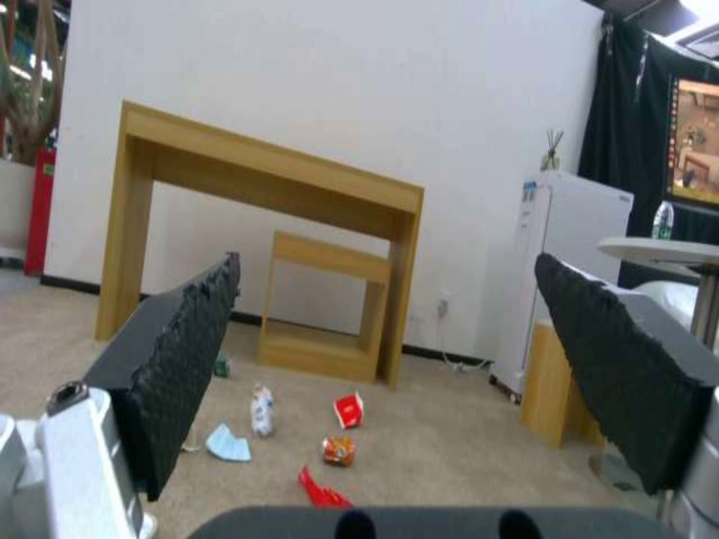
How far apart are pixel <423, 275> and pixel <613, 81> in real space, point to point? 1.74 metres
How far apart are pixel <661, 104> and pixel <423, 73> in real space, point to point? 1.85 metres
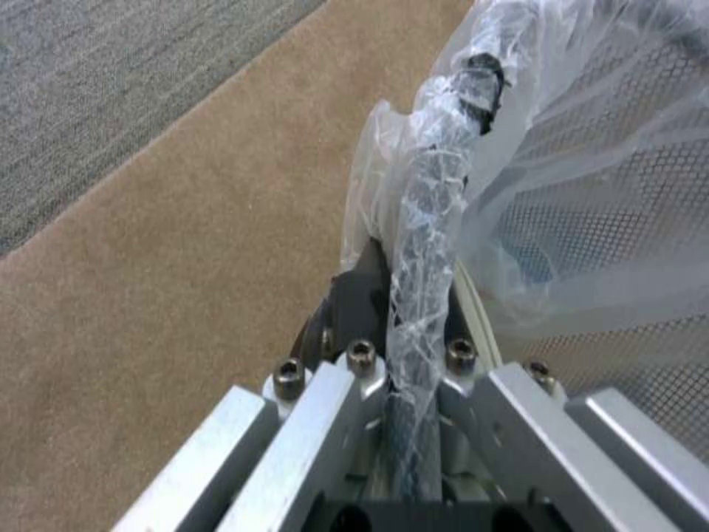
How far apart are pixel <642, 94> and pixel <230, 86> in real space, point to point? 0.53 metres
How far apart are pixel <569, 302> and pixel <49, 68> in real space, point to point? 0.65 metres
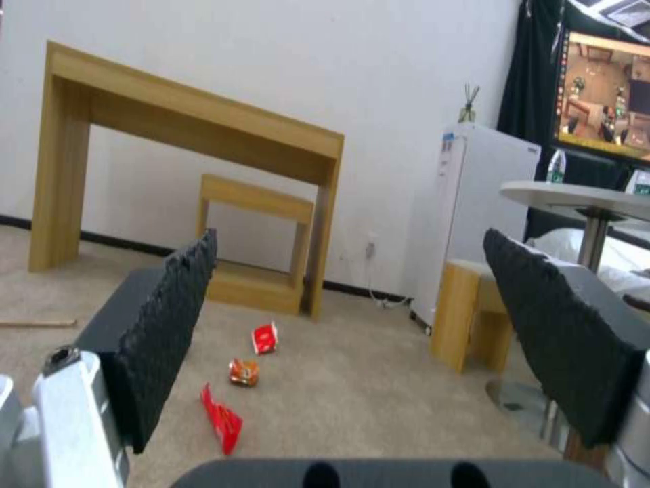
How far apart are pixel <372, 160> and pixel <593, 213> in real space, point to point? 1.35 metres
How far apart are pixel <322, 387> and pixel <572, 129> in real space, point to point? 1.09 metres
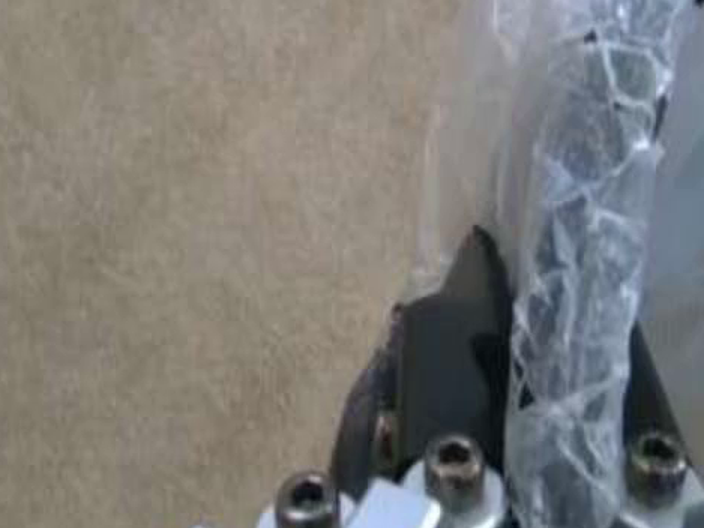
How far apart are pixel <581, 236> and pixel <365, 174> in real space, point to point? 0.53 metres
How far apart are pixel <98, 344> and pixel <592, 281> in real space, point to point? 0.46 metres
